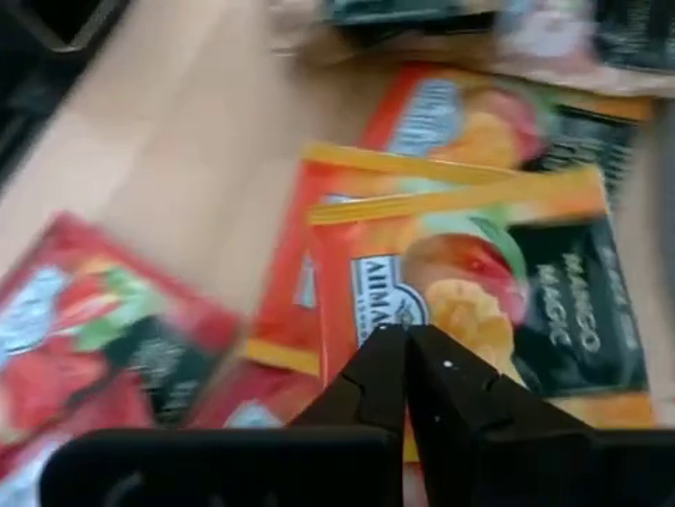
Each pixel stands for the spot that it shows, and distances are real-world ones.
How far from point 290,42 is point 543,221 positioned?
113 millimetres

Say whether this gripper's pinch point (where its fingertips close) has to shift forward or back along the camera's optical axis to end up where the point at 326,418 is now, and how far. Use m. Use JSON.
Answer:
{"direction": "back", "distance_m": 0.047}

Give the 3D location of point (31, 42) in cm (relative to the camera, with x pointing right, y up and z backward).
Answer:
(-10.9, 7.5, -16.8)

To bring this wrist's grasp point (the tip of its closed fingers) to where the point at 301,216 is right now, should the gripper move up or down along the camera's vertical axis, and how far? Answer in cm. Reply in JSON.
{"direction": "up", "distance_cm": 3.0}

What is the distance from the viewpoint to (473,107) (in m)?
0.14

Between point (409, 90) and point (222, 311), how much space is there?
0.09m

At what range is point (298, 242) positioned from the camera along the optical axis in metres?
0.13

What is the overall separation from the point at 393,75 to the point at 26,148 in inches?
5.36

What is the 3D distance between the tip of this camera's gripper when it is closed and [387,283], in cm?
1.3

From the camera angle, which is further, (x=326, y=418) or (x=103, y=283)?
(x=103, y=283)

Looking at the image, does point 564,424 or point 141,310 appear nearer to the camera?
point 564,424

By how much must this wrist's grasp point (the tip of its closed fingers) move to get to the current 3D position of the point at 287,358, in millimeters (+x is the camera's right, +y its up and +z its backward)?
(-28, -6, -5)

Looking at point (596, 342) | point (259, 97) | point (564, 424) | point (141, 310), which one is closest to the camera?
point (564, 424)

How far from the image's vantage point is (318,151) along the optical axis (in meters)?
0.14

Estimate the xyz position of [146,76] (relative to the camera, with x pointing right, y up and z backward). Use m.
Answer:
(-0.072, 0.067, -0.177)

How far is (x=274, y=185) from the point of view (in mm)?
144

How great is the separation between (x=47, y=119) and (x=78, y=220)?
54 millimetres

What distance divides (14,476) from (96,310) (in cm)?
4.3

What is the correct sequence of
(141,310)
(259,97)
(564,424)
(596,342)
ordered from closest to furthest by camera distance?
(564,424), (596,342), (141,310), (259,97)

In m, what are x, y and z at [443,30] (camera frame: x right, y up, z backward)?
(0.033, 0.070, -0.142)

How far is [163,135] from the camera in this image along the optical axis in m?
0.16

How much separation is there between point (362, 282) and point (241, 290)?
38 millimetres

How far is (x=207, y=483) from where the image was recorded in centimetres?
3.8

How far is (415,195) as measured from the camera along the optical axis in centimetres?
12.0

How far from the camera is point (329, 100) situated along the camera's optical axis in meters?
0.15

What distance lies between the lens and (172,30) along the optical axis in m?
0.19
